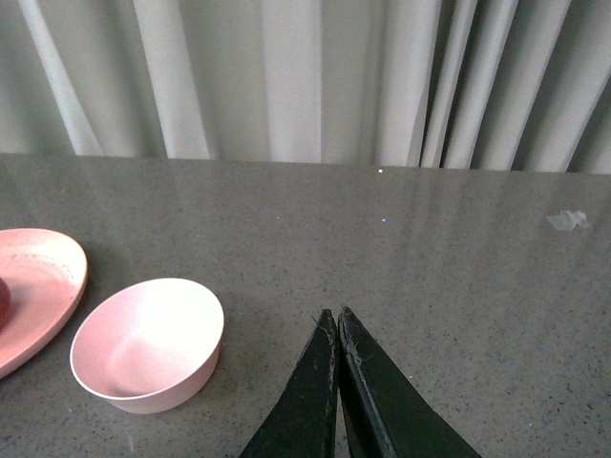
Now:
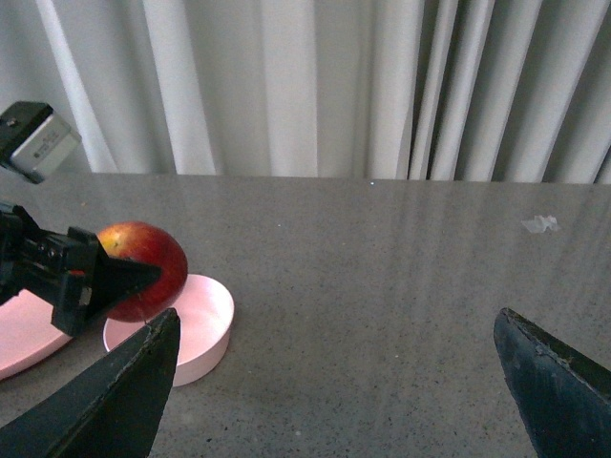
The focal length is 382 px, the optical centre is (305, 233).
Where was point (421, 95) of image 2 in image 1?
[438, 74]
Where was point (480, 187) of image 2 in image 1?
[499, 177]
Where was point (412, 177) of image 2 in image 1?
[425, 165]
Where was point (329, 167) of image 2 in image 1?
[334, 153]
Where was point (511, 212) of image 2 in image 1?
[534, 206]
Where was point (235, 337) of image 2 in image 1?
[226, 351]
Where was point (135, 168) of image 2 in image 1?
[121, 151]
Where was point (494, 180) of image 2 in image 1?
[514, 169]
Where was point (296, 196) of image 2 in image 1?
[297, 184]
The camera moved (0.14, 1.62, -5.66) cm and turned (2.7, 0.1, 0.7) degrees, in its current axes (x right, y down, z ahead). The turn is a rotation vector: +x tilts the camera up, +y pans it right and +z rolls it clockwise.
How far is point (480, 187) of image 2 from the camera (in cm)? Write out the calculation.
In image 1: (499, 177)
Lens distortion: small
Without the rotation = (499, 177) rotated by (-2.7, -0.1, -0.7) degrees = (496, 193)
Shift in x = 496 − 480 = 16 px
Pixels from centre = 496 − 305 = 191 px
Depth = (focal length × move right − pixels from centre × move ahead) ÷ shift = (382 × 0.14 − 191 × (-5.66)) ÷ 16 = (53.48 − (-1081.06)) ÷ 16 = 1134.54 ÷ 16 = 70.9 cm
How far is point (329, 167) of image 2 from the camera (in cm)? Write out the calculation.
In image 1: (334, 153)
Lens distortion: small
Without the rotation = (334, 153) rotated by (-2.7, -0.1, -0.7) degrees = (332, 171)
Shift in y = 171 − 167 = 4 px, too small to triangulate
Depth ≈ 72.3 cm
